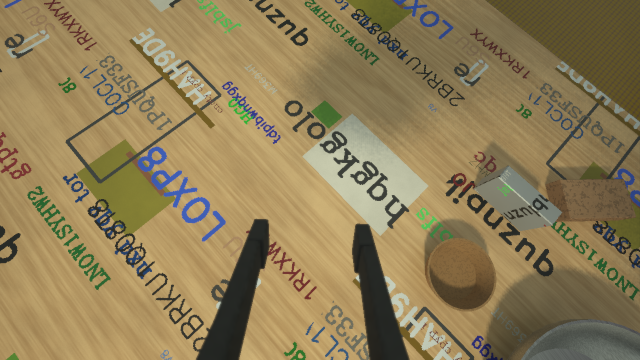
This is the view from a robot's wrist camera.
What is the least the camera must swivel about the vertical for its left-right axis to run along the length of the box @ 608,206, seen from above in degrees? 2
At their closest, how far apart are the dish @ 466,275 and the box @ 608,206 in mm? 98
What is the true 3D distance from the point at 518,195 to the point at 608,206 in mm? 112
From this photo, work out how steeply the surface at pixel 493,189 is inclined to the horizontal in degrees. 90
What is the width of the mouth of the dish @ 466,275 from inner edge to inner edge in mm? 60
